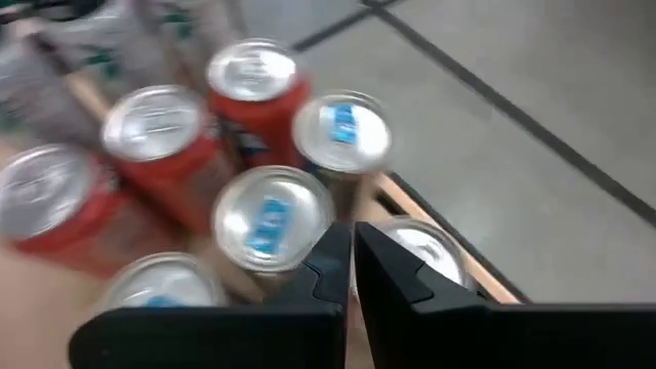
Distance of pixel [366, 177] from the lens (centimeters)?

17.6 cm

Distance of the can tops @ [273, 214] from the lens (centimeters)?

15.4 cm

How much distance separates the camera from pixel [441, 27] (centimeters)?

176.8 cm

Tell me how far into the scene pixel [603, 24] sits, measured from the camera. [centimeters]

176.8 cm

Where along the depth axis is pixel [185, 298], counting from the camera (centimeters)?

13.7 cm

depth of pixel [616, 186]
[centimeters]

133.3 cm

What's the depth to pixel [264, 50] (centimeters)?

21.8 cm

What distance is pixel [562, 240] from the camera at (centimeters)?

122.4 cm

